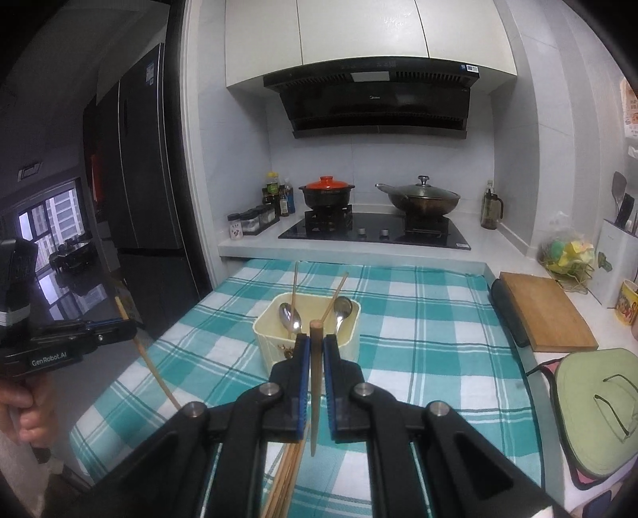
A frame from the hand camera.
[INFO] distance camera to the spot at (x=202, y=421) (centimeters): 5.7
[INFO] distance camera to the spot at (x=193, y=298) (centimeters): 110.1
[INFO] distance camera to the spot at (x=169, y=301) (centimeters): 121.6
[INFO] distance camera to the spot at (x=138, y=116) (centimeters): 74.4
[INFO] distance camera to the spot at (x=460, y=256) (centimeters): 70.8
